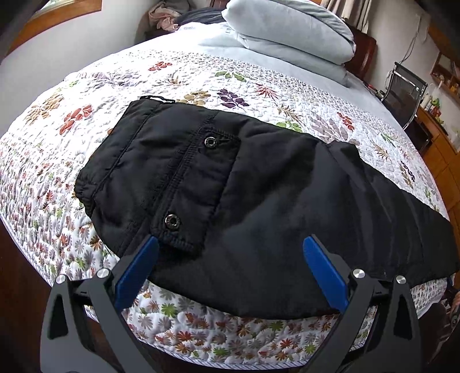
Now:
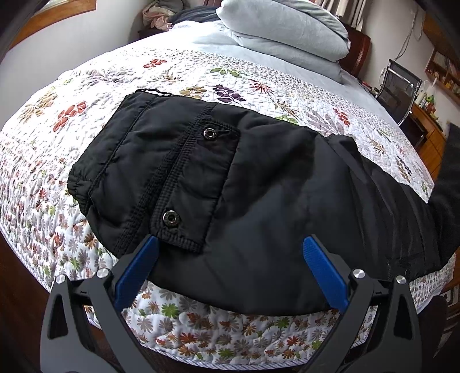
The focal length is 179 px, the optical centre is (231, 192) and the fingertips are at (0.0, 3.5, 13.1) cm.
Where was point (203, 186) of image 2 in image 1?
[203, 193]
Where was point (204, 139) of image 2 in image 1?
[205, 148]
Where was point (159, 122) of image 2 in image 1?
[162, 130]
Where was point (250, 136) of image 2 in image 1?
[250, 144]
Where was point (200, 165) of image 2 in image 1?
[200, 172]
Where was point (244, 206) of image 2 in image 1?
[240, 213]
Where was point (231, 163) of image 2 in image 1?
[230, 171]
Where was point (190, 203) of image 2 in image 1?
[190, 208]
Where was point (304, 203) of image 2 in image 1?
[299, 212]
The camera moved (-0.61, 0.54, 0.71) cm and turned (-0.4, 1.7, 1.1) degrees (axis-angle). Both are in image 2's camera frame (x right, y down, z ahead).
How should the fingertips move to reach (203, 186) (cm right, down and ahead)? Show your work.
Match in image 1: (203, 193)
Lens distortion: small
With the camera's turn undone = (203, 193) rotated by (0.4, -1.7, -1.1) degrees = (198, 192)
Disparity in y = 192 − 186 = 6 px, too small to triangulate
Depth ≈ 14.6 cm
Right of the camera = (x − centre x) × depth / focal length = (203 − 231) × 14.6 / 179 = -2.3 cm
Down from the camera = (y − centre y) × depth / focal length = (186 − 192) × 14.6 / 179 = -0.5 cm
Offset = (right, down, depth) − fingertips = (-2.3, -0.5, 14.6) − (0.0, 3.5, 13.1) = (-2.3, -4.0, 1.5) cm
Is that point where the fingertips would close? no
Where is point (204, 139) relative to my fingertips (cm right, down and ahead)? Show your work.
Match in image 1: (205, 148)
Lens distortion: small
With the camera's turn undone = (205, 148) rotated by (0.4, -1.7, -1.1) degrees = (199, 147)
Disparity in y = 147 − 139 = 8 px, too small to triangulate
Depth ≈ 15.9 cm
Right of the camera ≈ -2.5 cm
Down from the camera ≈ -4.9 cm
Offset = (right, down, depth) − fingertips = (-2.5, -4.9, 15.9) − (0.0, 3.5, 13.1) = (-2.5, -8.4, 2.8) cm
Is that point where the fingertips would close? no
